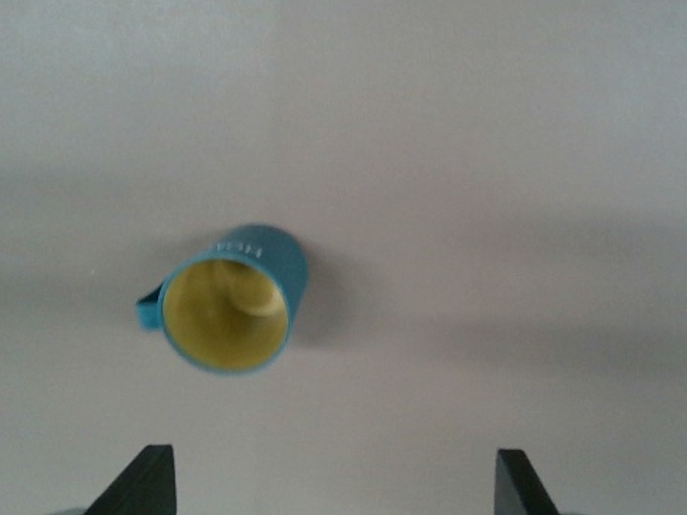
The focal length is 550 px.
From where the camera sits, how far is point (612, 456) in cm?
45.6

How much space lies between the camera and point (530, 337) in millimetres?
432

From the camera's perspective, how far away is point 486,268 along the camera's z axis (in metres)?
0.419

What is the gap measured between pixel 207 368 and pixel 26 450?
0.271 meters

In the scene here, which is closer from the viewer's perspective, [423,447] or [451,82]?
[451,82]

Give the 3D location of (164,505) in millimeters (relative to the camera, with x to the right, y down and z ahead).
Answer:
(-47, 65, 146)

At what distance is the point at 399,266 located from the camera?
16.73 inches

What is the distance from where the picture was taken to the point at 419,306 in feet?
1.420

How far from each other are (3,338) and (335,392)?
0.284m

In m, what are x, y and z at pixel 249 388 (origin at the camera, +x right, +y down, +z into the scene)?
(-0.079, 0.111, 0.469)

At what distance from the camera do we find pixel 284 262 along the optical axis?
15.09 inches

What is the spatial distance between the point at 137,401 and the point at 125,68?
273mm

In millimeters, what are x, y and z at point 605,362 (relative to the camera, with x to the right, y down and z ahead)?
(214, 86, 432)

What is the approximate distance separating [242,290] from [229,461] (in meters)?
0.167

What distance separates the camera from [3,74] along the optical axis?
41.0cm

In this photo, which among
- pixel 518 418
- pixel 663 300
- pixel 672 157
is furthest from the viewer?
pixel 518 418

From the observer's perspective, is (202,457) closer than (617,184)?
No

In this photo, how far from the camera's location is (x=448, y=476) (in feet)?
1.563

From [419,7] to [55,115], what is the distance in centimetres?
27.5

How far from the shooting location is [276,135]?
405 millimetres

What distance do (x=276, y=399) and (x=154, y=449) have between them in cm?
33.3

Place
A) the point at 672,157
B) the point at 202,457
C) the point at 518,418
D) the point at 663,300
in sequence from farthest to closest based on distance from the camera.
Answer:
the point at 202,457, the point at 518,418, the point at 663,300, the point at 672,157

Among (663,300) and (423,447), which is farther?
(423,447)
